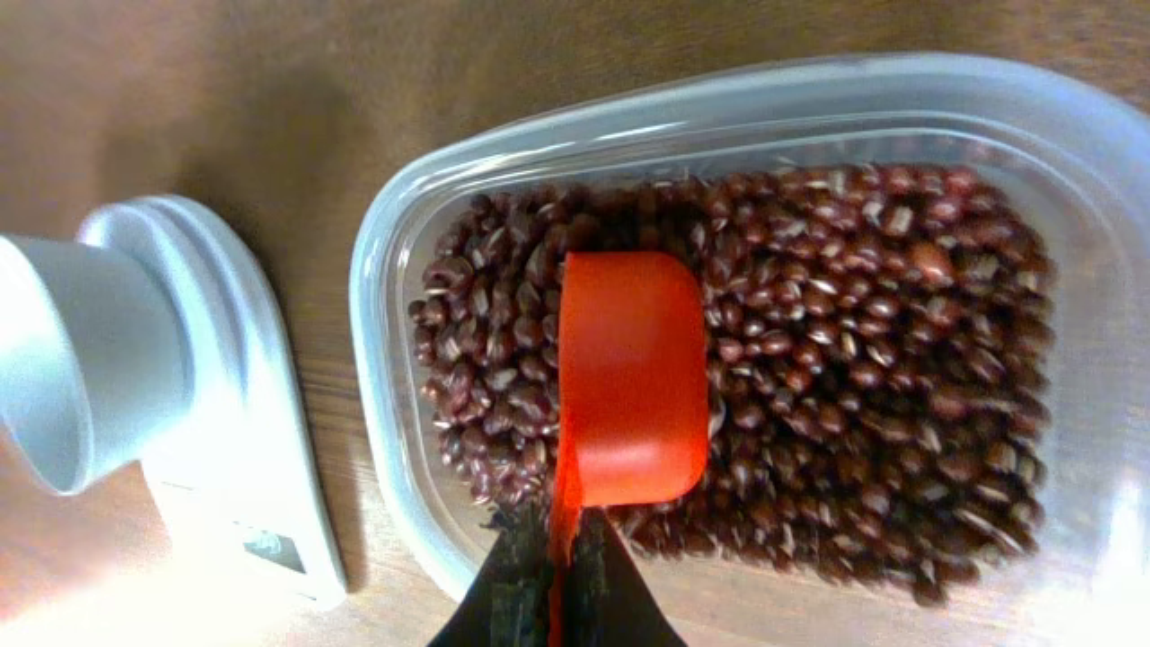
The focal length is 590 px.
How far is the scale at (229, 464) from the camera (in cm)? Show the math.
Real size ≈ 21.3 cm
Opposite edges: (156, 197), (265, 579)
Size in the image = √((265 - 156)² + (579 - 197)²) = 397 px
Depth = focal length · real size / size in the image = 590 · 21.3 / 397 = 31.7 cm
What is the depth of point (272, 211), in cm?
28.1
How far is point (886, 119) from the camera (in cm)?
8.6
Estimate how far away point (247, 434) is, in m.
0.285
